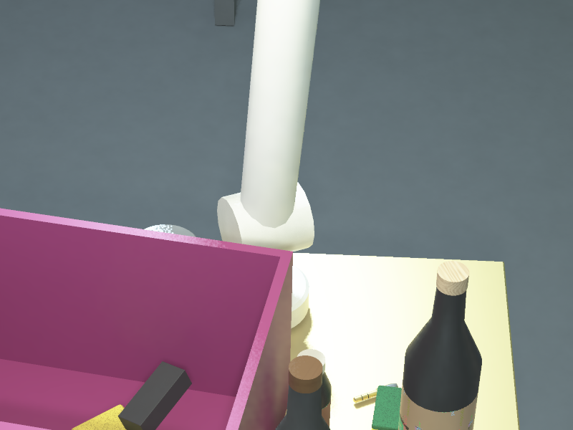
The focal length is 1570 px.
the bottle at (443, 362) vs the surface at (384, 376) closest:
bottle at (443, 362)
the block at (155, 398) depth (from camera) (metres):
1.66
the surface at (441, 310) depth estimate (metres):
1.49
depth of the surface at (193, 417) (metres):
1.73
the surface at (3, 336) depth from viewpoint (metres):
1.77
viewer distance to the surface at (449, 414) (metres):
1.54
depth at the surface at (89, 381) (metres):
1.77
